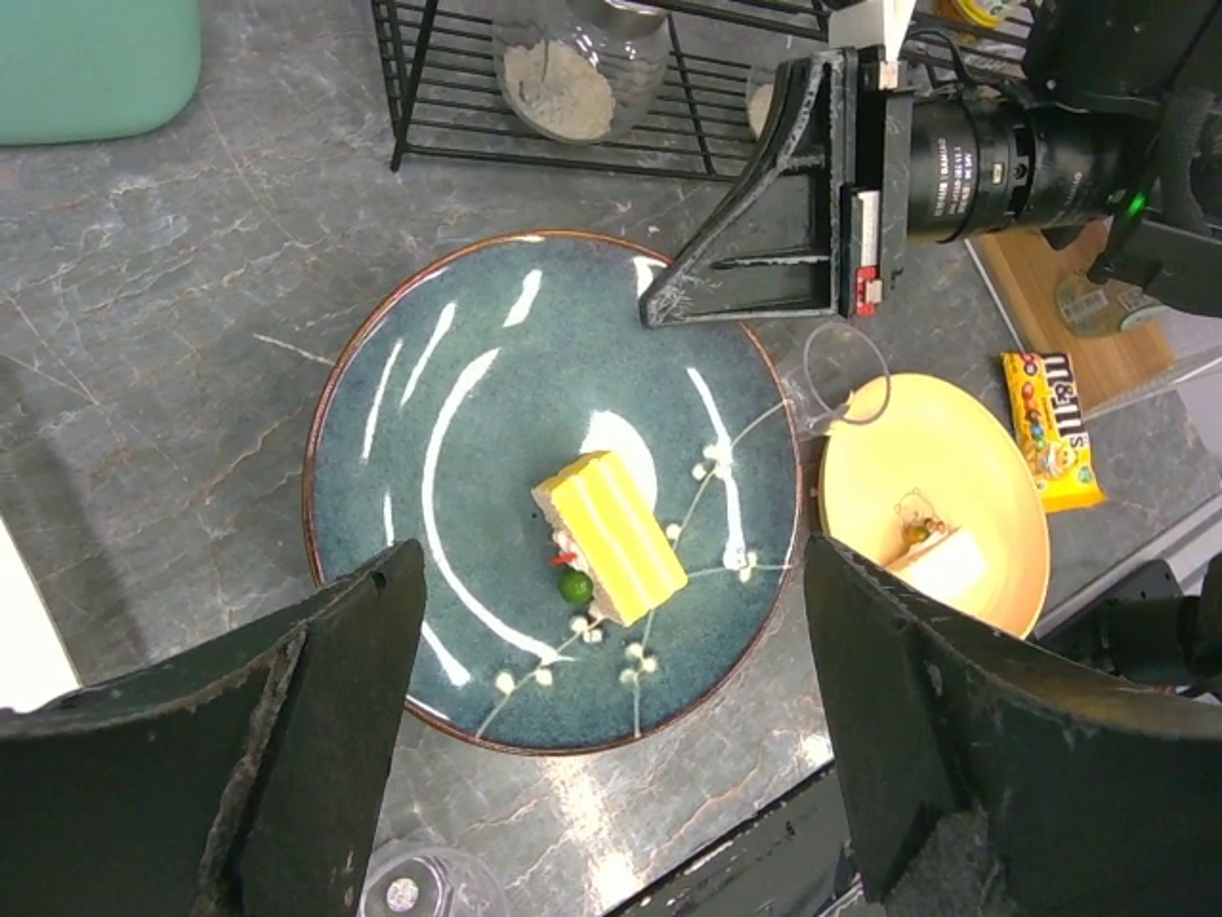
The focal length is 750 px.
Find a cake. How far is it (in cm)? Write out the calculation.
Pixel: (596, 511)
Opposite edges: (572, 465), (648, 611)
Span in pixels = sqrt((648 - 572)^2 + (611 - 465)^2) = 165 px
Real span: about 6.5 cm
Depth = focal length * real span / span in pixels = 750 * 6.5 / 165 = 29.5 cm
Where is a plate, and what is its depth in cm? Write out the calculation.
Pixel: (506, 363)
Opposite edges: (407, 281), (705, 695)
Span in pixels = sqrt((705 - 407)^2 + (695 - 281)^2) = 510 px
Real span: about 20.1 cm
Depth = focal length * real span / span in pixels = 750 * 20.1 / 510 = 29.6 cm
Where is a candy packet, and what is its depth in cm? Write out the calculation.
Pixel: (1051, 428)
Opposite edges: (1031, 355), (1070, 508)
Span in pixels = sqrt((1070 - 1031)^2 + (508 - 355)^2) = 158 px
Real span: about 12.4 cm
Depth = focal length * real span / span in pixels = 750 * 12.4 / 158 = 58.9 cm
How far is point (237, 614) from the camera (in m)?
0.339
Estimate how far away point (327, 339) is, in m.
0.390
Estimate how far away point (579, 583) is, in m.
0.297
